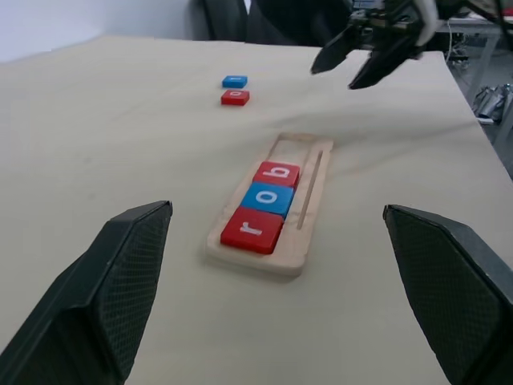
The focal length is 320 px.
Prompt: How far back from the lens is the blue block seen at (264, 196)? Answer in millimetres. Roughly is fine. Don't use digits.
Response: two hundred six millimetres

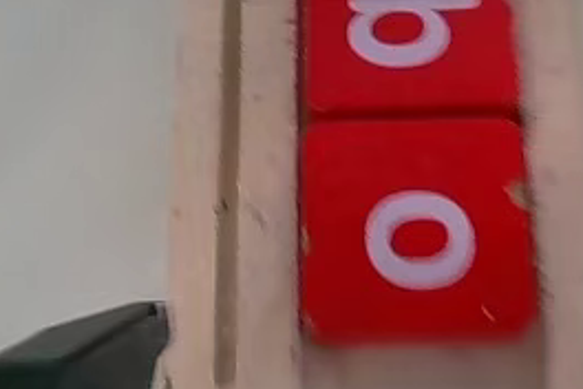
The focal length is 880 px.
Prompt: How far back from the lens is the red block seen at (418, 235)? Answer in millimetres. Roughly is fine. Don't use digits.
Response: one hundred sixteen millimetres

